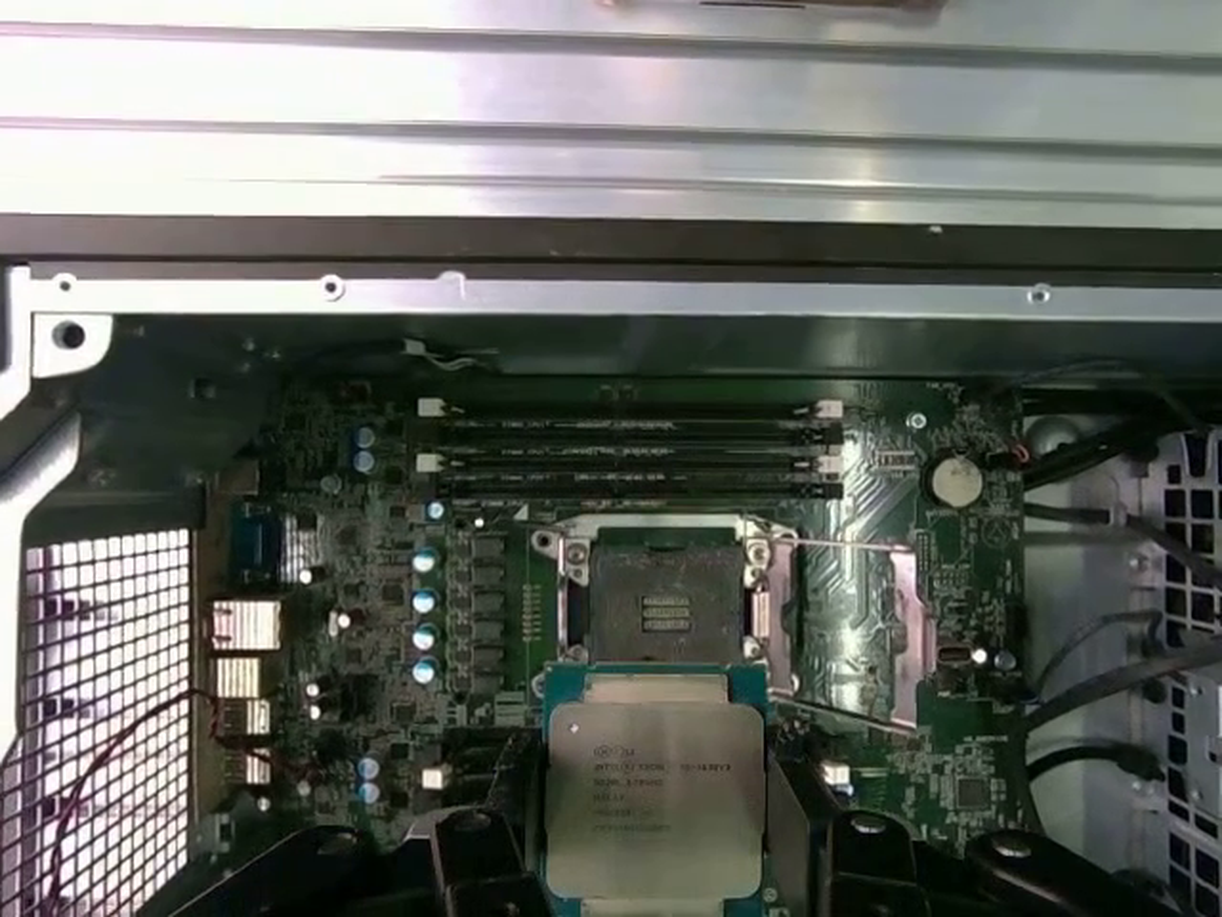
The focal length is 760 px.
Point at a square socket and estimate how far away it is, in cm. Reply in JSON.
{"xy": [659, 608], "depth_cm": 29.2}
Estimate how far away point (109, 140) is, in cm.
30.9
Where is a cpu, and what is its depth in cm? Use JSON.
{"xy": [653, 791], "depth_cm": 14.8}
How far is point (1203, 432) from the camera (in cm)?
28.8
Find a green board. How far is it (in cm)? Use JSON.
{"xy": [346, 633], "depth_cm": 29.0}
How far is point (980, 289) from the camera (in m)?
0.147
